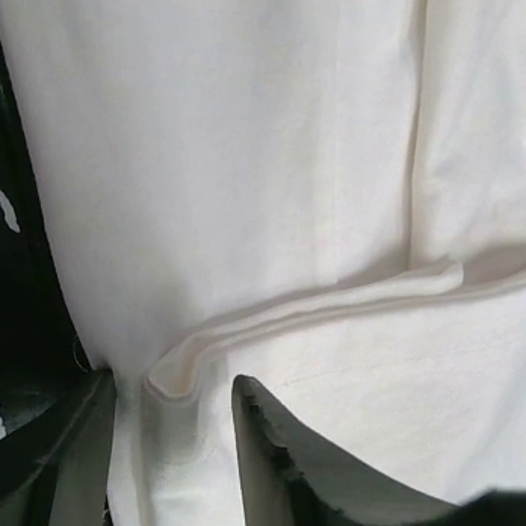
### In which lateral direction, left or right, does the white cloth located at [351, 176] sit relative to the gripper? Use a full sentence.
For alignment with the white cloth, the direction of travel is right.

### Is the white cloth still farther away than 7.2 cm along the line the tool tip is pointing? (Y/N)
N

